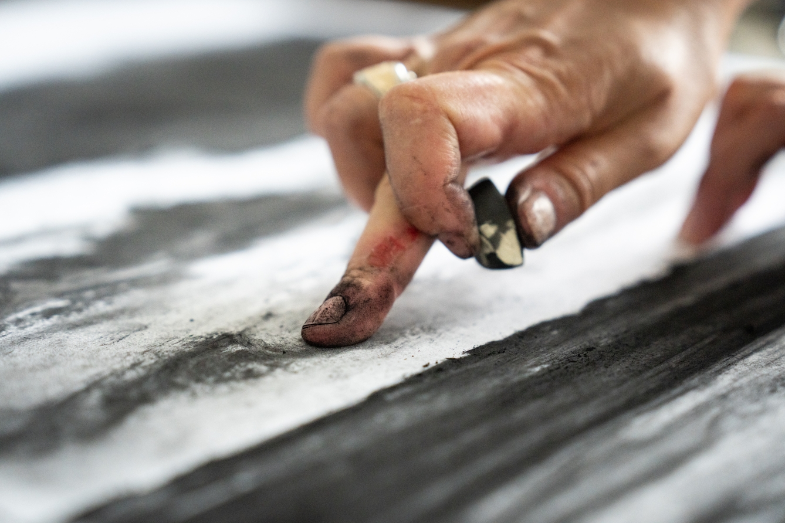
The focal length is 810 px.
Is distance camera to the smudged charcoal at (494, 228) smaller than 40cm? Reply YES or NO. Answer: YES
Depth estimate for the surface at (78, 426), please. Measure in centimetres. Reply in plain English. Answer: It's 18.3cm away.
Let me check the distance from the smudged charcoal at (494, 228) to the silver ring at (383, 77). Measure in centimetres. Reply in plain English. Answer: They're about 7.9cm apart.
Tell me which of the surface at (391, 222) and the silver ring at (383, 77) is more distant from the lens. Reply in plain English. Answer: The silver ring at (383, 77) is the more distant one.
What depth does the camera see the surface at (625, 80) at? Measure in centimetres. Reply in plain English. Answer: The depth is 25.9cm.
